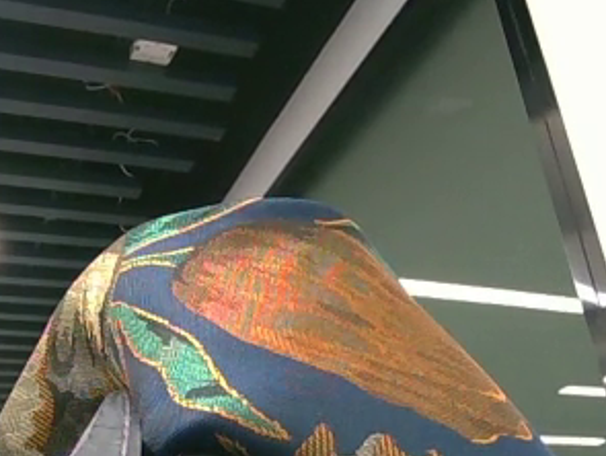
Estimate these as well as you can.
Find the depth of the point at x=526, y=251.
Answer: 4.1 ft
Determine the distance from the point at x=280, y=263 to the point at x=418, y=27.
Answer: 5.1 ft
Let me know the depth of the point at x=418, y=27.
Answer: 5.3 ft
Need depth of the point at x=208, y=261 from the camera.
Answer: 0.4 ft
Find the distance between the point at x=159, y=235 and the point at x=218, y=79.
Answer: 6.1 ft
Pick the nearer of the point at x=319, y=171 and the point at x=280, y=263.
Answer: The point at x=280, y=263
